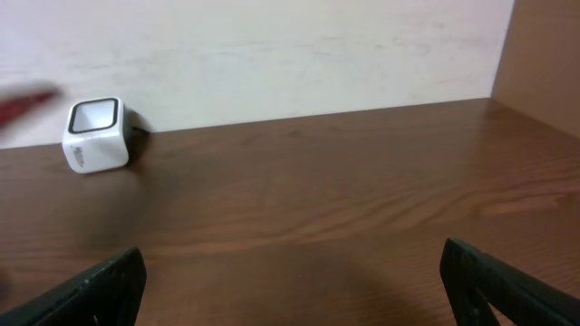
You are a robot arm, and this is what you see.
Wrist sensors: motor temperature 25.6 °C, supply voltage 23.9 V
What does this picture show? It shows a brown wooden tabletop with a small white boxy device near the back, seen from between two dark gripper fingers.
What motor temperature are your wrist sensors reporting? 25.6 °C
Which is the far one, the spot at (430, 106) or the scanner near (96, 136)? The spot at (430, 106)
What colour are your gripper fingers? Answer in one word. Black
I want the one farther from the camera, the spot at (296, 195) or the spot at (511, 148). The spot at (511, 148)
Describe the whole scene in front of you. I'm looking across a mostly empty brown wooden surface with a pale wall behind it. A small white boxy device with a dark face stands towards the back on the left, and something blurry and reddish pokes in at the left edge. Dark gripper fingers show at the two lower corners.
